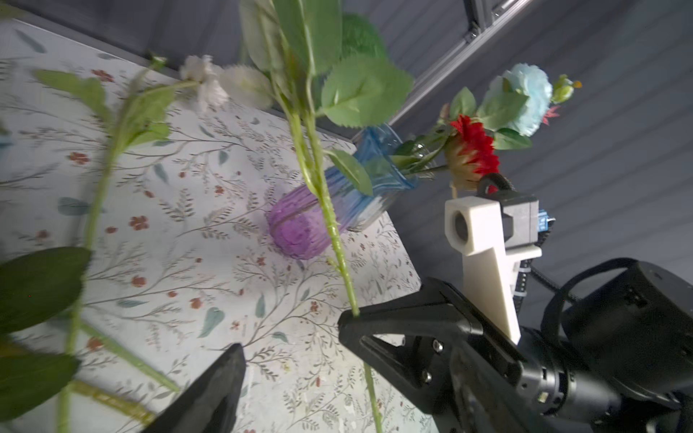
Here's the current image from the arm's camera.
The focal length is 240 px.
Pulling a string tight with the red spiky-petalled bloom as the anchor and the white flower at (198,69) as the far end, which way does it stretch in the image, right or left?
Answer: left
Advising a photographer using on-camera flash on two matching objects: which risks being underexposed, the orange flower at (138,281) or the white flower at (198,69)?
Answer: the white flower
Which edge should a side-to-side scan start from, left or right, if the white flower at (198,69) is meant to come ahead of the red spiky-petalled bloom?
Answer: left
